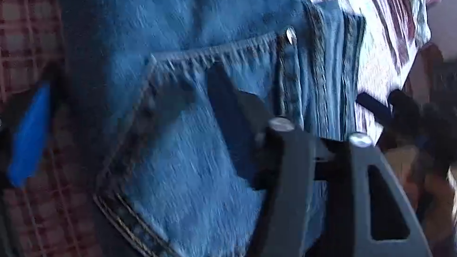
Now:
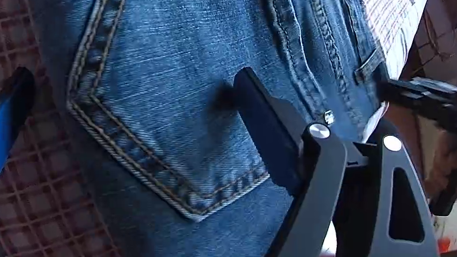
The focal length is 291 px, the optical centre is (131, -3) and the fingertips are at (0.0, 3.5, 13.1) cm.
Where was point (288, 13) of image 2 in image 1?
[295, 109]
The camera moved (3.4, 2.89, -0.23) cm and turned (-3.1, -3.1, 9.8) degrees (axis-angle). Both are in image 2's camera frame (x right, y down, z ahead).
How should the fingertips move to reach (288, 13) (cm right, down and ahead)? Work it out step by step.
Same point in image 1: (295, 109)
Lens distortion: too large to triangulate
Estimated depth ≈ 14.7 cm
Right of the camera ≈ 8.9 cm
Down from the camera ≈ 0.9 cm
From the fingertips = (right, down, depth) − fingertips = (8.9, 0.9, 14.7) − (0.0, 3.5, 13.1) = (8.9, -2.6, 1.6) cm
Between the fingers? no
